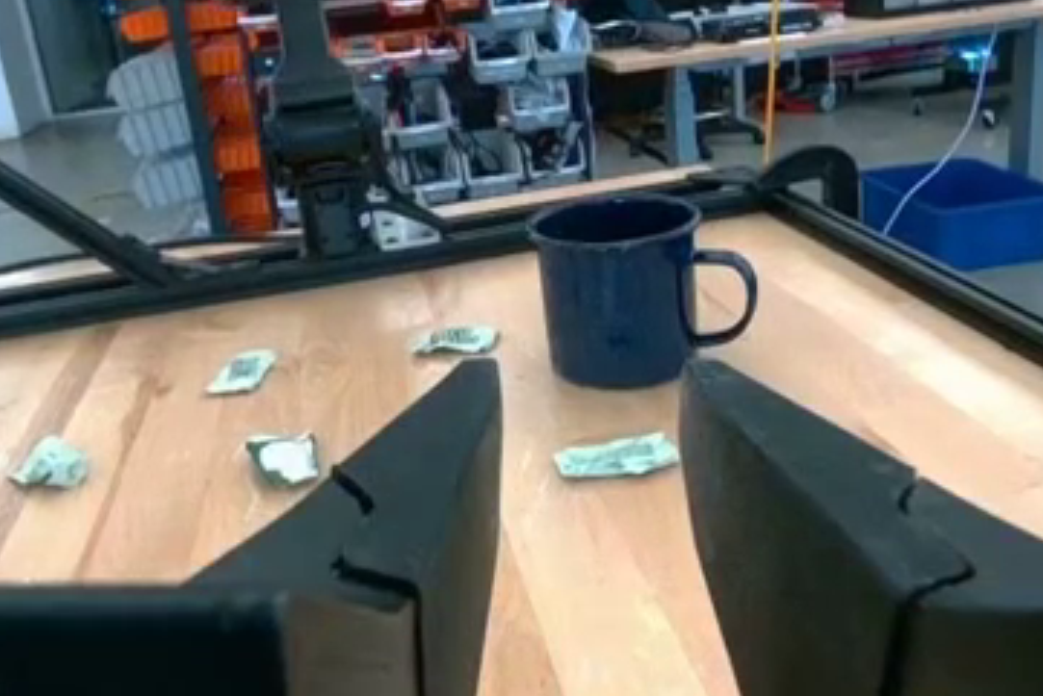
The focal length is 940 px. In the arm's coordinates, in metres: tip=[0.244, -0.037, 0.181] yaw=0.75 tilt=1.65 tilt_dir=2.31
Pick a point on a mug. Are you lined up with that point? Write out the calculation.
Mug: pixel (622, 290)
Spot straight below the gripper: below the picture
Error right in the picture ≈ 0.042 m
Error up in the picture ≈ 0.376 m
Picture right, in the arm's axes = (cos(yaw), sin(yaw)) = (cos(0.75), sin(0.75)) = (0.732, 0.682)
Picture up, in the arm's axes = (-sin(yaw), cos(yaw)) = (-0.682, 0.732)
Move = error right × picture right + error up × picture up = 0.042 × (0.732, 0.682) + 0.376 × (-0.682, 0.732) = (-0.226, 0.304) m
Target = tip + move = (0.244, -0.037) + (-0.226, 0.304) = (0.018, 0.267) m
Length of the move = √((-0.226)² + 0.304²) = 0.379 m
Lined up (within 0.02 m)? 0.379 ≥ 0.02, so no
